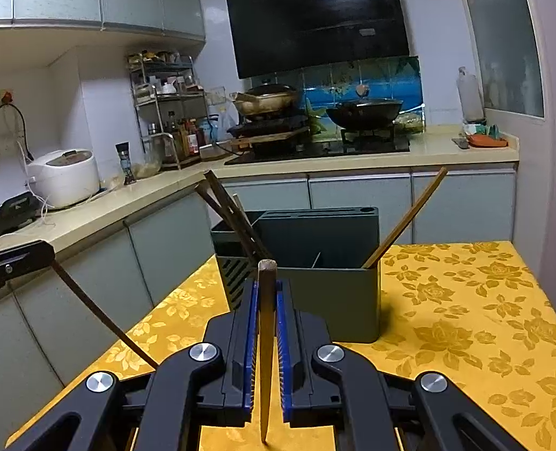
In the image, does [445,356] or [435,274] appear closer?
[445,356]

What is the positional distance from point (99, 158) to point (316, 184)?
915mm

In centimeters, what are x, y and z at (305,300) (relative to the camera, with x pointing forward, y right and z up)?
(41.0, 3.4, -9.4)

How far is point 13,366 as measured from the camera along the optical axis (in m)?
0.548

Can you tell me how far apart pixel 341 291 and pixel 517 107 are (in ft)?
3.203

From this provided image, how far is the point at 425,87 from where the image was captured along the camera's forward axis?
1370 millimetres

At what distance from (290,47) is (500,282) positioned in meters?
1.370

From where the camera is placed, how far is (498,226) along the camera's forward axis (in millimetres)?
973

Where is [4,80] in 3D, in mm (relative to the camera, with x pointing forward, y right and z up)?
(963, -1195, 621)

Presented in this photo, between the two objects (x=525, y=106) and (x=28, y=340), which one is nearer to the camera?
(x=28, y=340)

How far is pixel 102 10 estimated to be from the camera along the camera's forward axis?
38.27 inches

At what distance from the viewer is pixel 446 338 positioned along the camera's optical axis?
14.86 inches

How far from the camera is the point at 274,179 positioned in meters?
1.216

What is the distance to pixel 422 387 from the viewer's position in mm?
64

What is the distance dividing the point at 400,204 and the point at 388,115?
1.226ft

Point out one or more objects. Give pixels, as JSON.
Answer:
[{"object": "light chopstick", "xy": [265, 367]}]

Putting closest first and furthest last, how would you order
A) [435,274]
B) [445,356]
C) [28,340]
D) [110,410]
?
[110,410]
[445,356]
[435,274]
[28,340]

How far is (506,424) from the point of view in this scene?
0.225m
